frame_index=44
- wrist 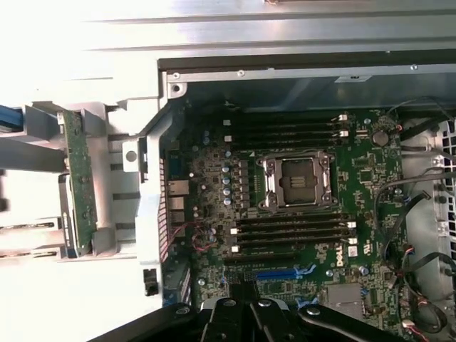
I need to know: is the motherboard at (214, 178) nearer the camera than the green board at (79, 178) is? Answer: No.
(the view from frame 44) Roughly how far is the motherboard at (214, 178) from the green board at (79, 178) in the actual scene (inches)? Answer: 6.2 inches.
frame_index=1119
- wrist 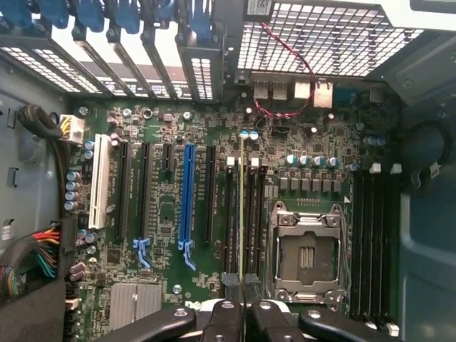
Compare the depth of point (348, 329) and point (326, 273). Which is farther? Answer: Point (326, 273).
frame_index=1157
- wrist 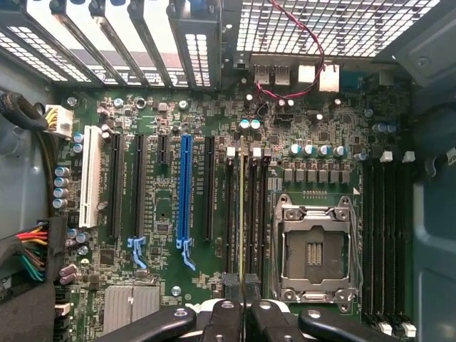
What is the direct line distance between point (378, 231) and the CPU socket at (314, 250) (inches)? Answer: 2.4 inches.
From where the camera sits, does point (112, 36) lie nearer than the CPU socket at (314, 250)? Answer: Yes.
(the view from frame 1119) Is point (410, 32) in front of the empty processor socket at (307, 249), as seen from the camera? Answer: Yes.
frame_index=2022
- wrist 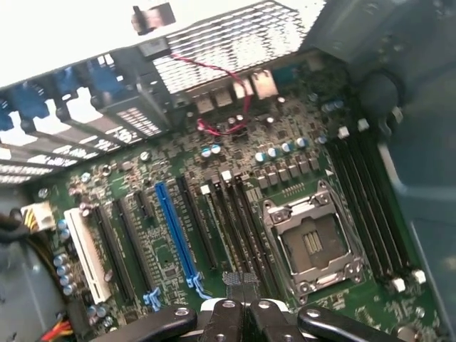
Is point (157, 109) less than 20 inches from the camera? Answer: Yes.
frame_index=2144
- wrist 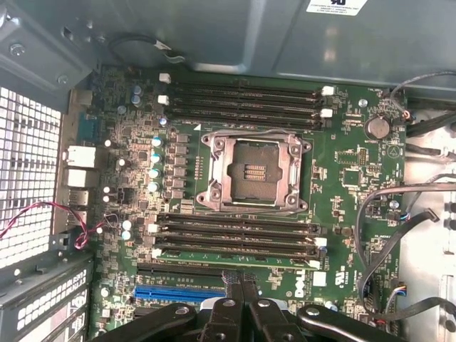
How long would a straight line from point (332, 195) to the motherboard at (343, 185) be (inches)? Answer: 0.5 inches.
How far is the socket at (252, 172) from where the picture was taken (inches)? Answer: 10.3 inches.
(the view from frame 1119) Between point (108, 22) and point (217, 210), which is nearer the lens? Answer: Point (108, 22).
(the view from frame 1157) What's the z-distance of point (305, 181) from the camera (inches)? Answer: 10.0 inches.
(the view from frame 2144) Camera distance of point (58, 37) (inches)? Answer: 6.8 inches.
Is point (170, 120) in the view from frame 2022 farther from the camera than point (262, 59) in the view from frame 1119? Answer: Yes.
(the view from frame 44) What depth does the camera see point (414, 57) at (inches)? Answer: 8.7 inches.
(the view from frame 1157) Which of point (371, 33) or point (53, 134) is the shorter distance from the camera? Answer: Point (371, 33).
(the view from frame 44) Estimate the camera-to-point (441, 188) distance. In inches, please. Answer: 14.8 inches.
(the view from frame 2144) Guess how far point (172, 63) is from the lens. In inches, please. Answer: 10.0 inches.
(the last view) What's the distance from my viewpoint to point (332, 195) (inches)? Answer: 10.4 inches.
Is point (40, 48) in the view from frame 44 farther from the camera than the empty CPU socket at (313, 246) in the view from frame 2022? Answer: Yes.
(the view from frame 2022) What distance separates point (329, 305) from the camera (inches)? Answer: 10.4 inches.
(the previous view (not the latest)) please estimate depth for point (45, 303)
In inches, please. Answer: 9.4 inches.
